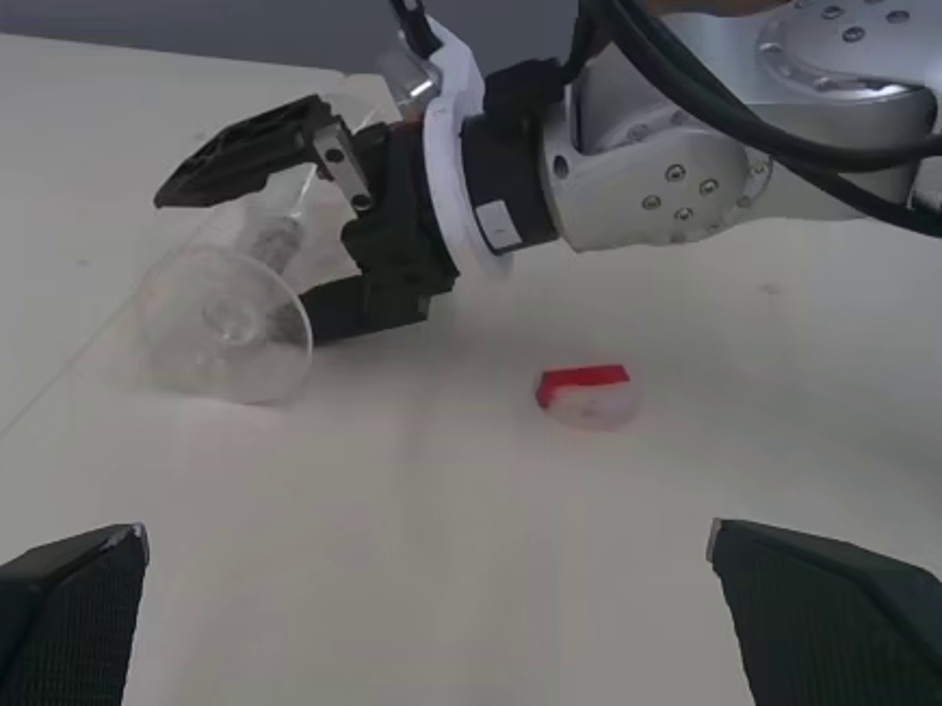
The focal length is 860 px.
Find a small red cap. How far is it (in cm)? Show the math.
Pixel: (583, 393)
Edge pixels: (535, 397), (637, 397)
Apparent size = 637 - 535 = 102 px
Physical size ≈ 4.3 cm
Depth = focal length · physical size / apparent size = 860 · 4.3 / 102 = 36.3 cm
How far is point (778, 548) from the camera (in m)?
0.09
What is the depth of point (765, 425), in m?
0.34
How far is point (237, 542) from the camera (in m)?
0.28
